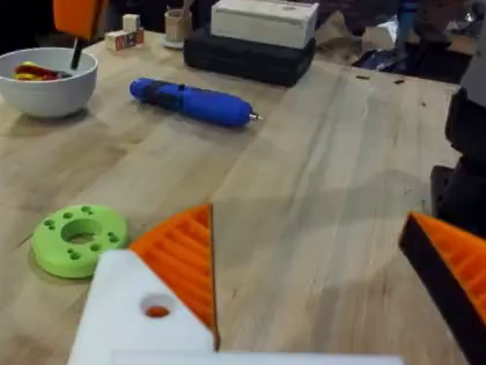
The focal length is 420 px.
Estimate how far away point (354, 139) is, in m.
0.631
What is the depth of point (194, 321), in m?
0.128
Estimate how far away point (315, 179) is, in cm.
53.7
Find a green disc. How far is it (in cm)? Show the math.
Location: (82, 230)
Opposite edges: (31, 241), (127, 241)
Span in pixels = 127 - 31 = 96 px
Physical span ≈ 8.7 cm
Depth = focal length * physical span / span in pixels = 420 * 8.7 / 96 = 38.1 cm
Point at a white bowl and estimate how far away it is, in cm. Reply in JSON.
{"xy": [46, 99], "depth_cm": 57.6}
